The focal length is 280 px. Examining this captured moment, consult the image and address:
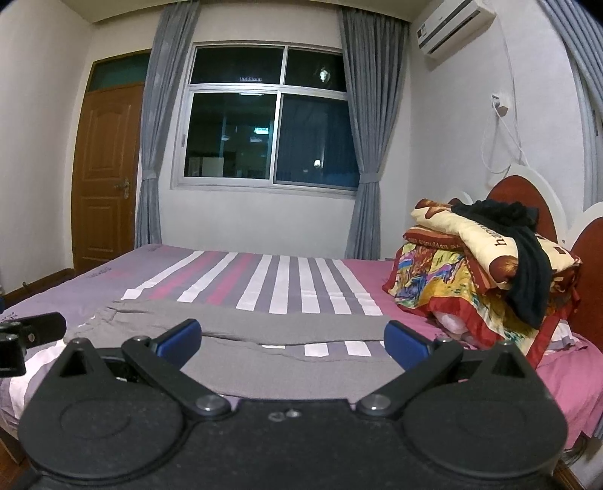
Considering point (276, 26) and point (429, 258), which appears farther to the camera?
point (276, 26)

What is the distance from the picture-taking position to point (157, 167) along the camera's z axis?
6.823 ft

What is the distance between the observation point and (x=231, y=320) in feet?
2.464

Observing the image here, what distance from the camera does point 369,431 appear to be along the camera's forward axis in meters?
0.047

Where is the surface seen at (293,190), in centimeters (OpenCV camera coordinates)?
(-2.1, -55.6, 230.3)

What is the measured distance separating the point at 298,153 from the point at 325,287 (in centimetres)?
154.4

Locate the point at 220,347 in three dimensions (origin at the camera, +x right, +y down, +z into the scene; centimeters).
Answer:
(-17.7, 21.1, 61.2)

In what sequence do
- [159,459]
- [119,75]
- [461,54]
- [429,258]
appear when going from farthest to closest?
[119,75]
[461,54]
[429,258]
[159,459]

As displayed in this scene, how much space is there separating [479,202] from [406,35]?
2.243 meters

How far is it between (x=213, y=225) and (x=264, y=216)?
43.7 cm

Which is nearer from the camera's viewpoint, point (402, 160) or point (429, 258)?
point (429, 258)

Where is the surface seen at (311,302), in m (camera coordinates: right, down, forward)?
(0.051, 0.154, 0.955)

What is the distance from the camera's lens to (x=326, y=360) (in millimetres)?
604

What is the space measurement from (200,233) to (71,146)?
163.9cm

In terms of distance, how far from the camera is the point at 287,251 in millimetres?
2361

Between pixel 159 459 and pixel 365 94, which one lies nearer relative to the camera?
pixel 159 459

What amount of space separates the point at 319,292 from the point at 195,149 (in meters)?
1.843

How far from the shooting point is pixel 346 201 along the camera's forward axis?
234.8 centimetres

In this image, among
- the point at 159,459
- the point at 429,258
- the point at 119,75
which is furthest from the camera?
the point at 119,75

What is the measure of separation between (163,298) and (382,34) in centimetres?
278.0

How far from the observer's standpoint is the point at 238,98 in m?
2.144

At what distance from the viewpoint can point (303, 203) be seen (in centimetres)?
232.3

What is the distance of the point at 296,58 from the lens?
2.088 metres
